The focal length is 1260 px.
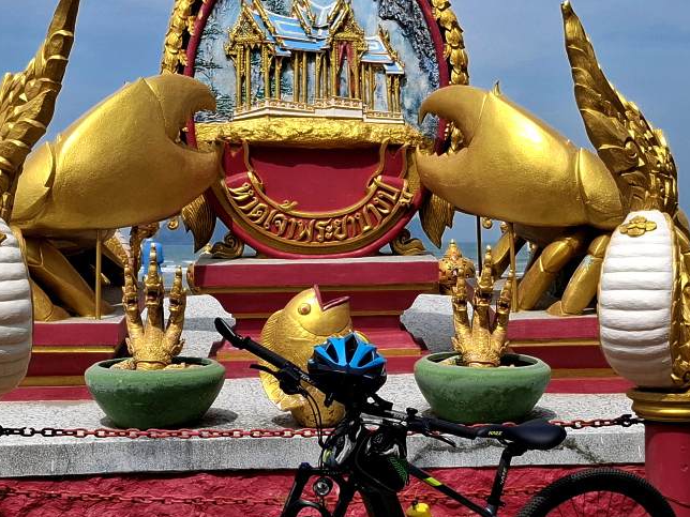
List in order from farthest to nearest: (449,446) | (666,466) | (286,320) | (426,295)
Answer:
(426,295) > (286,320) > (449,446) > (666,466)

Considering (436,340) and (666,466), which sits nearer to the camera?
(666,466)

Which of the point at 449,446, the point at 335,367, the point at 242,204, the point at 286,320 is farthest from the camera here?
the point at 242,204

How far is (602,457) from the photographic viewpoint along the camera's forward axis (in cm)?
685

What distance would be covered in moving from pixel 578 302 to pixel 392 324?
1664mm

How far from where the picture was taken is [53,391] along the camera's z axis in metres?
8.58

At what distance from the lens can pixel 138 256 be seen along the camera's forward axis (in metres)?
8.15

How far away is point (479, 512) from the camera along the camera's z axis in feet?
13.9

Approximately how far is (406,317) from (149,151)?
3.95m

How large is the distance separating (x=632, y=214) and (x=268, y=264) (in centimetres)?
485

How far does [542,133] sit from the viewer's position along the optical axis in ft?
28.9

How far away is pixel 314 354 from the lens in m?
4.18

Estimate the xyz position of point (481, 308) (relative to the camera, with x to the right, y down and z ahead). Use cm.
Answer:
(79, 29, 722)

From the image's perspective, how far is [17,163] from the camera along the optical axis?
5.29 m

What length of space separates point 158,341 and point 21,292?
7.15 ft

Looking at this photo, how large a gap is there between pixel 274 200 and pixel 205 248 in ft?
2.42

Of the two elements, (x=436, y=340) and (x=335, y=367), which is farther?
(x=436, y=340)

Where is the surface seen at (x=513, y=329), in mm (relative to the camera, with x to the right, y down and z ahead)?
(1161, 486, 8588)

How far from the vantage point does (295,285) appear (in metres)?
9.65

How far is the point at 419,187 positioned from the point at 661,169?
16.7 ft

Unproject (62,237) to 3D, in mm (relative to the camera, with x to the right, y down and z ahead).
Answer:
(-2007, -151, 9049)

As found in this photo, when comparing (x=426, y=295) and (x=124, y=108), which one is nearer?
(x=124, y=108)

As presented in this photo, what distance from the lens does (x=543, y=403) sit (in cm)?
815
